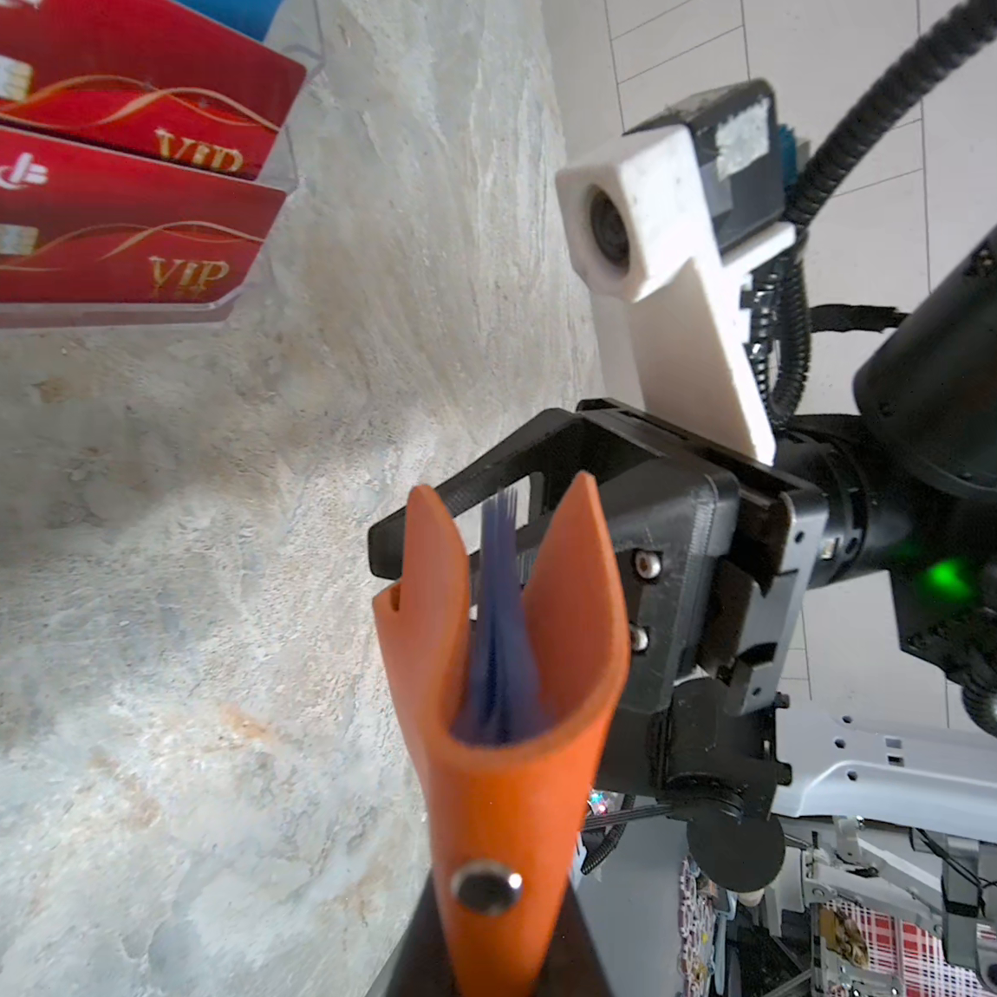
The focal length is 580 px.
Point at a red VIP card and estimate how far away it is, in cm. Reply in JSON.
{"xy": [87, 226], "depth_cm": 15.4}
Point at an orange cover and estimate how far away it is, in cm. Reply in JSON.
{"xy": [510, 793], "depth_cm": 5.2}
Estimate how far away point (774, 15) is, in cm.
54.1
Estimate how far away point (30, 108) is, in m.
0.134
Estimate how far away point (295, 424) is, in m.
0.253
